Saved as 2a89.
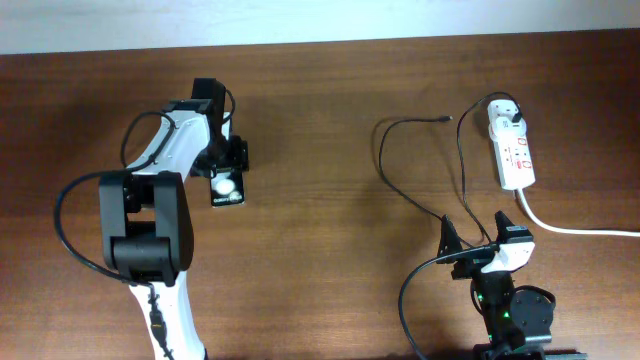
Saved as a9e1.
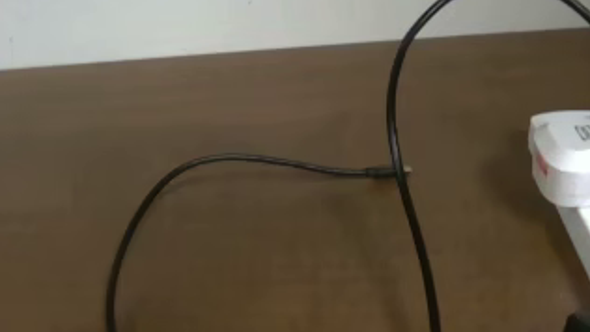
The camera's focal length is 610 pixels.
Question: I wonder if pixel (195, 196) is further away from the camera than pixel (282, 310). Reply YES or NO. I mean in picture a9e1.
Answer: YES

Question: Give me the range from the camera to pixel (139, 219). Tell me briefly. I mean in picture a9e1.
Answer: Its depth is about 0.410 m.

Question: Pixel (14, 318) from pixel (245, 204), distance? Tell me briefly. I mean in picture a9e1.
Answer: About 0.156 m.

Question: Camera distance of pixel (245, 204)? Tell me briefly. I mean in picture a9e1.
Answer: I'd say 0.414 m.

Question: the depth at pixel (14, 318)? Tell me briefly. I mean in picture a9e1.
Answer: 0.345 m.

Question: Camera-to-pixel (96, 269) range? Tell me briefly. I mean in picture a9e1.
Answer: It's about 0.373 m away.

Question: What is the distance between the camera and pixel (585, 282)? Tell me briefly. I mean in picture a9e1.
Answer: Estimated at 0.331 m.

